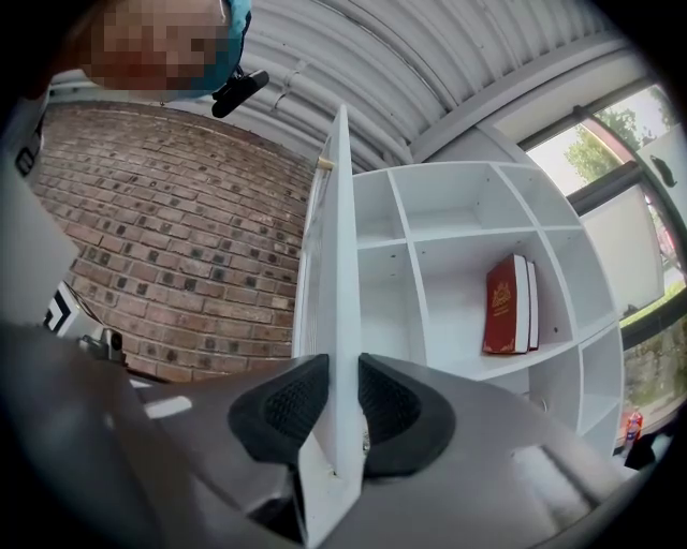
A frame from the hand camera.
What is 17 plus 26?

43

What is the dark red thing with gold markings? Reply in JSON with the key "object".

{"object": "book"}

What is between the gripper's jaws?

a white cabinet door

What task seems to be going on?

opening or closing a cabinet

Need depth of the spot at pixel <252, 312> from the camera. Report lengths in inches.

Roughly 20.9 inches

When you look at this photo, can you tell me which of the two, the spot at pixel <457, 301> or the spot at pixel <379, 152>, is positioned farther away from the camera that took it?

The spot at pixel <379, 152>

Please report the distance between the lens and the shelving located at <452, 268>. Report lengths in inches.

Roughly 19.5 inches

